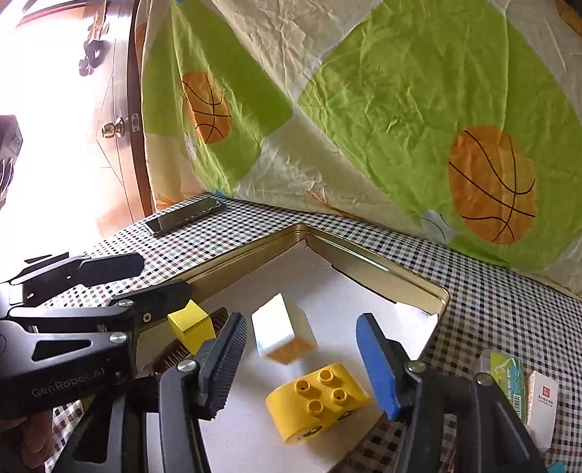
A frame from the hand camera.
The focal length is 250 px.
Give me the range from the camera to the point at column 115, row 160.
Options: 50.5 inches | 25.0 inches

25.0 inches

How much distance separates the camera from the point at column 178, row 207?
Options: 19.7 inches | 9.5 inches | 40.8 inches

19.7 inches

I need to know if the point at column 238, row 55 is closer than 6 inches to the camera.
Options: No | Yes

No

